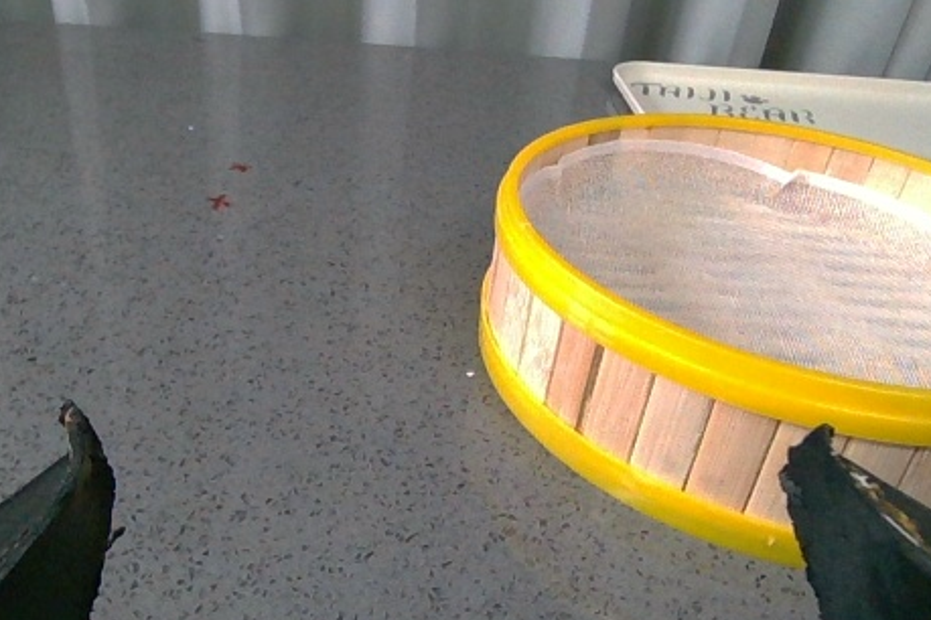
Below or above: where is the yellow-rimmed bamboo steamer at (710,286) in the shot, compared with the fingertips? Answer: Above.
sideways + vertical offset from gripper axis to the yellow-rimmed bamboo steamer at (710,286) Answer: Right 0.130 meters, then down 0.089 meters.
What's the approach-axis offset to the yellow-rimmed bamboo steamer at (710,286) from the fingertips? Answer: 0.208 meters.
